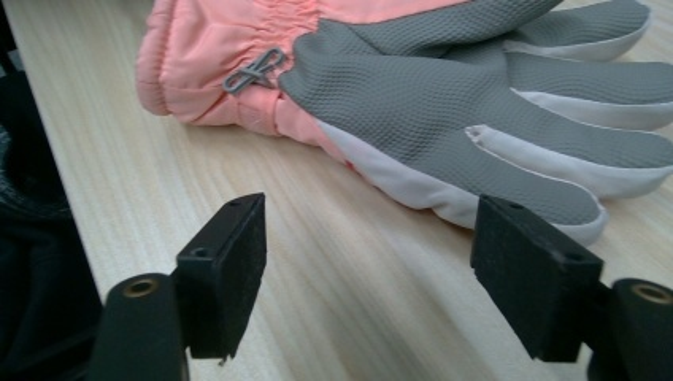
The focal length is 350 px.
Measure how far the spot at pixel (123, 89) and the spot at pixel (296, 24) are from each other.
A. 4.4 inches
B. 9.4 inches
A.
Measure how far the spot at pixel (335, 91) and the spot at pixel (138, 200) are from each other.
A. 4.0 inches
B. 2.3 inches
A.
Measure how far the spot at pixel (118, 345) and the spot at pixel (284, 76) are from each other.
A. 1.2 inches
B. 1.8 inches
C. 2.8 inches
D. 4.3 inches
D.
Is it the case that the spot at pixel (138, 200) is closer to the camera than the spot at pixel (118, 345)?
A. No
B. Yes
A.
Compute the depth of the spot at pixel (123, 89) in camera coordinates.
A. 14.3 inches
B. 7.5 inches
B.
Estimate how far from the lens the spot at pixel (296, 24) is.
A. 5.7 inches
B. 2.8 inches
A.
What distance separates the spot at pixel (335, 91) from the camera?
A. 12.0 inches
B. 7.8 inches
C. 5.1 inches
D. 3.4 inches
C.
